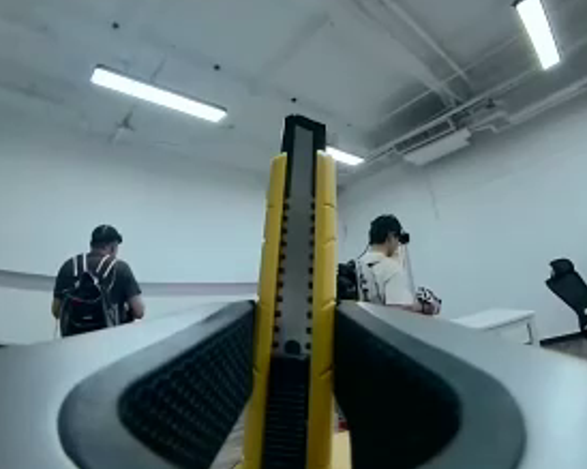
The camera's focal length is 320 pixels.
Q: does pixel <498, 322> sit further than 4 meters away from the lens
True or false?
A: False
Q: Okay, pixel <46, 133> versus pixel <502, 234>: which one's closer to the camera?
A: The nearer one is pixel <46, 133>.
Q: Camera distance of pixel <121, 165>? A rough figure will do.
A: 3.2 meters from the camera.
Q: Could you check if pixel <480, 189> is closer to the camera than 6 meters? True or false?
A: True
